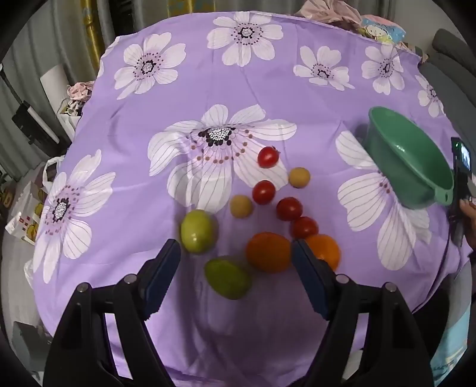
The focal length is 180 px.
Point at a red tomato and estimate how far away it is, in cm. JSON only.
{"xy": [263, 191], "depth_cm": 20.7}
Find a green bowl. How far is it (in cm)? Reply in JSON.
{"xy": [390, 149], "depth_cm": 17.2}
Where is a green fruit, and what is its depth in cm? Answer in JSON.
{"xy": [228, 280], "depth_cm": 14.2}
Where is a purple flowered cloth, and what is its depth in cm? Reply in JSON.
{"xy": [190, 94], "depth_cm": 38.0}
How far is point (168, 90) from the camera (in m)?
0.404
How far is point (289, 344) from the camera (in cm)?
12.3
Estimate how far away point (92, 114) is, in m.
0.375
